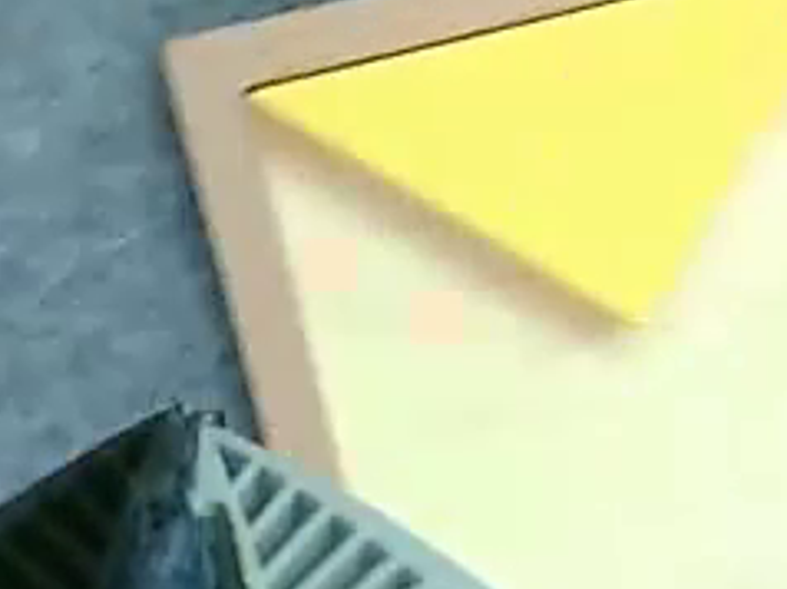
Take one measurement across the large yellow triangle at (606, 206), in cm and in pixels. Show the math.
Physical span ≈ 4.6 cm
Edges: (560, 17), (634, 319)
Span in the image = √((634 - 560)² + (319 - 17)²) = 311 px
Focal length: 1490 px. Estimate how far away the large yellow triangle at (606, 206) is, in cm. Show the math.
Depth = focal length × physical span / span in the image = 1490 × 4.6 / 311 = 22.0 cm
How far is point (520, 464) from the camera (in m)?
0.232
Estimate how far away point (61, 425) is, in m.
0.232
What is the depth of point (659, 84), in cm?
22.1
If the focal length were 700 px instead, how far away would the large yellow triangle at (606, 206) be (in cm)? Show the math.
Depth = focal length × physical span / span in the image = 700 × 4.6 / 311 = 10.4 cm
